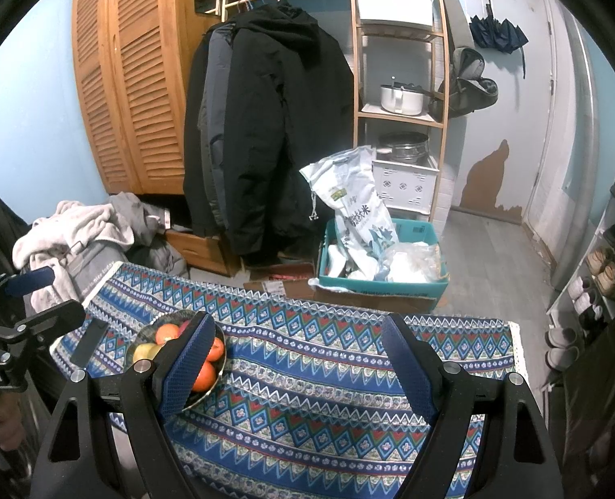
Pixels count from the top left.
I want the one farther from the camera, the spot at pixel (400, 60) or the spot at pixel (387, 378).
The spot at pixel (400, 60)
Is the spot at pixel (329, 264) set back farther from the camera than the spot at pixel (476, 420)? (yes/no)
Yes
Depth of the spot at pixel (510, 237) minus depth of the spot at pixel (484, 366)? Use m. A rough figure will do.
0.89 meters
